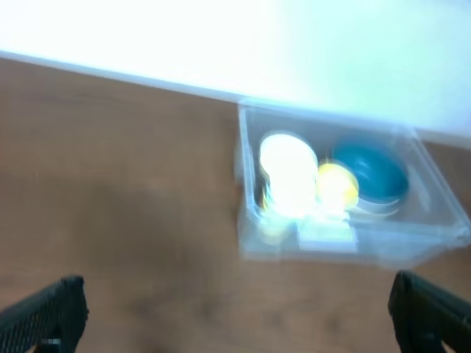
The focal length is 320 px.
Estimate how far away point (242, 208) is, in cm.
62.9
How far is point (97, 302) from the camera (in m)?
0.457
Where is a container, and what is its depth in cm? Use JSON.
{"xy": [393, 240], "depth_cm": 52.7}
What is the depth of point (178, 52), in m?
0.748
